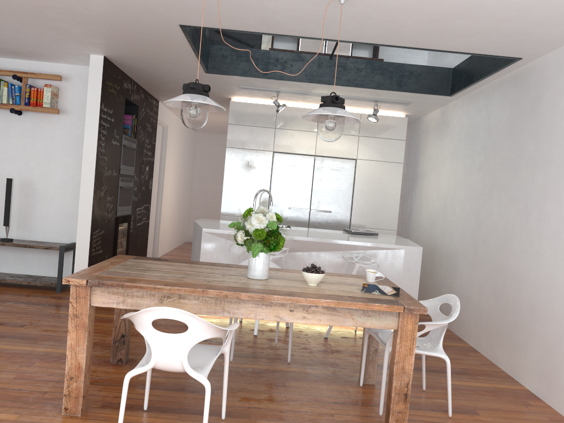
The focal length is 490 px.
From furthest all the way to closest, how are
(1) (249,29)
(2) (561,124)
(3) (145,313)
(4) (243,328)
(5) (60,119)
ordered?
(5) (60,119)
(4) (243,328)
(1) (249,29)
(2) (561,124)
(3) (145,313)

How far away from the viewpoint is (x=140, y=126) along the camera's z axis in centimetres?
659

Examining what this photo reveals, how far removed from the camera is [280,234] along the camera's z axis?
306cm

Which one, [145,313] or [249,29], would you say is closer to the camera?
[145,313]

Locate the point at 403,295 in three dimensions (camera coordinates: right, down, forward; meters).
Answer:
(0.71, 0.49, 2.88)

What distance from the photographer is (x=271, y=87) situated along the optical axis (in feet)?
19.1

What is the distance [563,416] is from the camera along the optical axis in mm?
3166

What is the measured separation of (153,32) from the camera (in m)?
4.11

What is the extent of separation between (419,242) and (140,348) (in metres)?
4.02

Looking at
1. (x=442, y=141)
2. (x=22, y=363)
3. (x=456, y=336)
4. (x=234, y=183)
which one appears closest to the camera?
(x=22, y=363)

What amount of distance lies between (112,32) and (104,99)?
1089 mm

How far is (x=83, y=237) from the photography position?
201 inches

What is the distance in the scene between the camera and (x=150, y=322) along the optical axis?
7.43 feet

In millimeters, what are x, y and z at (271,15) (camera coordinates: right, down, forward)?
(-70, -1378, 3476)

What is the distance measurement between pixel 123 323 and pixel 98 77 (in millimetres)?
2818

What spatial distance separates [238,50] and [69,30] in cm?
175

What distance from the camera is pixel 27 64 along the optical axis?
5.55 meters

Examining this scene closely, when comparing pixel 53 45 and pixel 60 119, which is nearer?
pixel 53 45

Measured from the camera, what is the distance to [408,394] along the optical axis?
263 centimetres

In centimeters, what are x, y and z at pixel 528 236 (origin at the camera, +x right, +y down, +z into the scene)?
(189, 19, 380)

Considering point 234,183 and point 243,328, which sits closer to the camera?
point 243,328

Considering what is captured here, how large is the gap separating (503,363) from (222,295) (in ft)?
8.80

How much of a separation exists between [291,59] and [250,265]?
3.11 m
